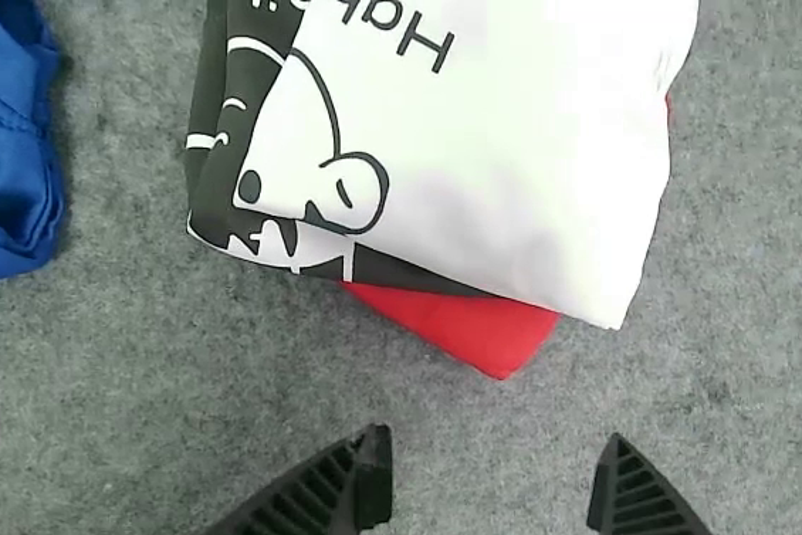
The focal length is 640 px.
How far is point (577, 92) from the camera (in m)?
0.216
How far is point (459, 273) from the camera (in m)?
0.217
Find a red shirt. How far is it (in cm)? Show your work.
Position in the image: (454, 324)
Opposite edges: (363, 302), (538, 348)
Span in pixels = sqrt((538 - 363)^2 + (348 - 302)^2) = 181 px
Real span ≈ 7.3 cm
Distance from the camera = focal length * real span / span in pixels = 640 * 7.3 / 181 = 25.8 cm
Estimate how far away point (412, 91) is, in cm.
21.9
